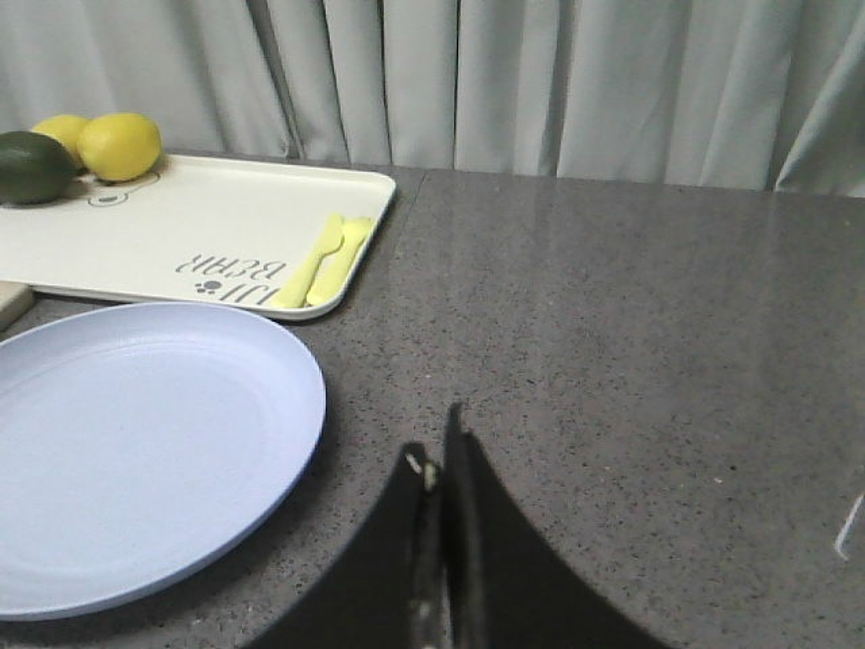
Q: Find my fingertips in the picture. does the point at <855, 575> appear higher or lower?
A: lower
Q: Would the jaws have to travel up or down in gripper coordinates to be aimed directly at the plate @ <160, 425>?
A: down
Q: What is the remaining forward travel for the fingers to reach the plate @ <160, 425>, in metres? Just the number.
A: 0.247
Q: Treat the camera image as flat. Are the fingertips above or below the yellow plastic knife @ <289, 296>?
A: below
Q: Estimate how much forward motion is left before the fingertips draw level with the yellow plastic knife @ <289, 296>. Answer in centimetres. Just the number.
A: 37.4
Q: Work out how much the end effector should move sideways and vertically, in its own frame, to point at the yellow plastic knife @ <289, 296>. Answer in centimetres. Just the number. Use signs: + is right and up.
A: [-11.0, -9.6]
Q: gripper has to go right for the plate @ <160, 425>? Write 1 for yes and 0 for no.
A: 0
